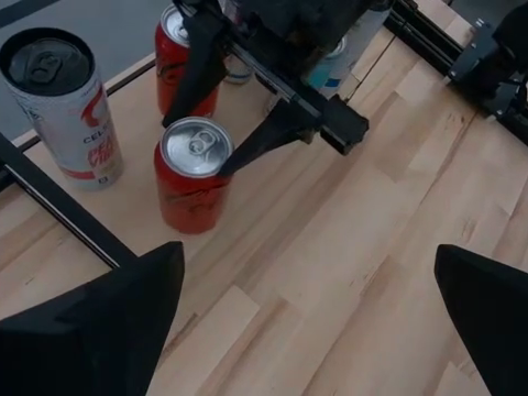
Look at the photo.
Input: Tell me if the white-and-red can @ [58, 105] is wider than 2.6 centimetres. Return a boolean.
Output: true
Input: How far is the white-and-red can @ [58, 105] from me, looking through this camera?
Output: Approximately 23.4 centimetres.
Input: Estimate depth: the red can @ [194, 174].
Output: Roughly 26.5 centimetres from the viewpoint.
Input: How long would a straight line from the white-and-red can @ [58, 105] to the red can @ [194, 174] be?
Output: Roughly 9.8 centimetres.
